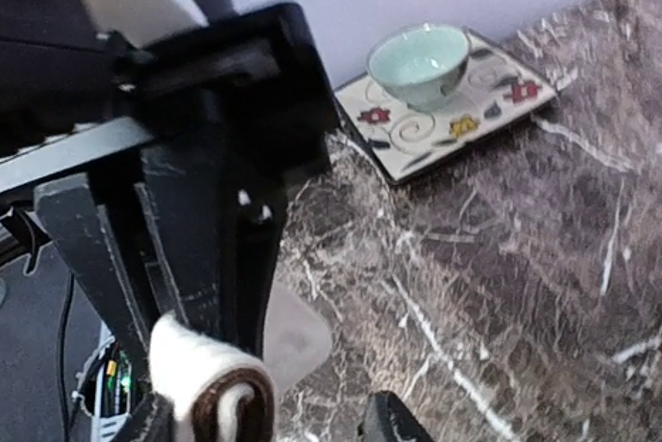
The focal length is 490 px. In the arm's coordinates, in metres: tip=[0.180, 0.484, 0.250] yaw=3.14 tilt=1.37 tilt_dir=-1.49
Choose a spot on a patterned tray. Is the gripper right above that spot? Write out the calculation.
Patterned tray: at (405, 141)
Spot straight below the gripper: (269, 414)
Error right in the picture ≈ 0.056 m
Error up in the picture ≈ 0.373 m
Picture right, in the arm's axes = (cos(yaw), sin(yaw)) = (cos(3.14), sin(3.14)) = (-1.000, 0.002)
Picture up, in the arm's axes = (-sin(yaw), cos(yaw)) = (-0.002, -1.000)
Move = error right × picture right + error up × picture up = 0.056 × (-1.000, 0.002) + 0.373 × (-0.002, -1.000) = (-0.057, -0.373) m
New position = tip + move = (0.180, 0.484) + (-0.057, -0.373) = (0.123, 0.111) m
Distance to move = √((-0.057)² + (-0.373)²) = 0.377 m
Lined up (within 0.02 m)? 0.377 ≥ 0.02, so no
